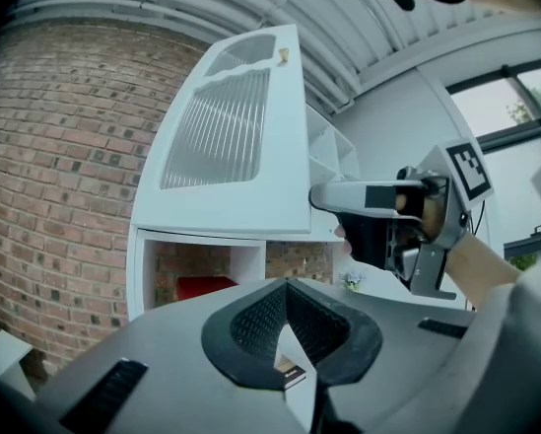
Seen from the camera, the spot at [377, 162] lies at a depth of 99.8 centimetres.
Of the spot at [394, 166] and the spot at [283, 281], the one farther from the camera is the spot at [394, 166].
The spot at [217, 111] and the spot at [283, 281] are 25.9 centimetres apart.
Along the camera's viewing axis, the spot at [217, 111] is 20.5 centimetres out.
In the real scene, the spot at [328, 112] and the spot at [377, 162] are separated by 85.6 centimetres, point to point.
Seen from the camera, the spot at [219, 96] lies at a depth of 21.4 centimetres.
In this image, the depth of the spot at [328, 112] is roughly 137.4 centimetres.
